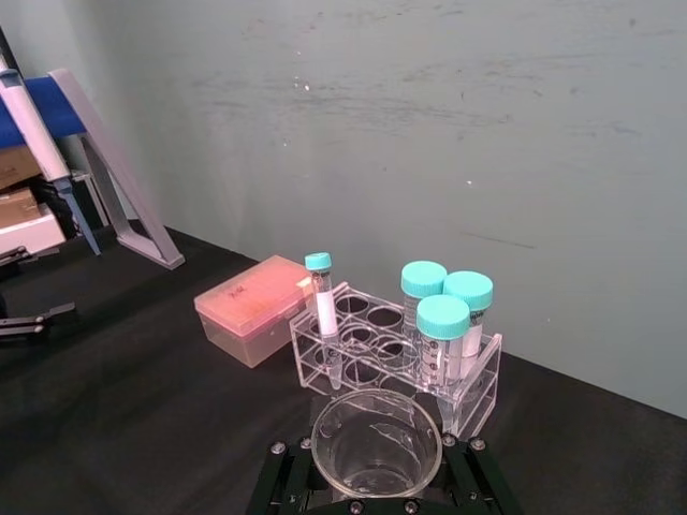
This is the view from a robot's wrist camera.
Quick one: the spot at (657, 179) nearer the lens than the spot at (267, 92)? Yes.
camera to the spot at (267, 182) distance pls 98.0 cm.
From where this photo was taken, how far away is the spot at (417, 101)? 65.4 cm.
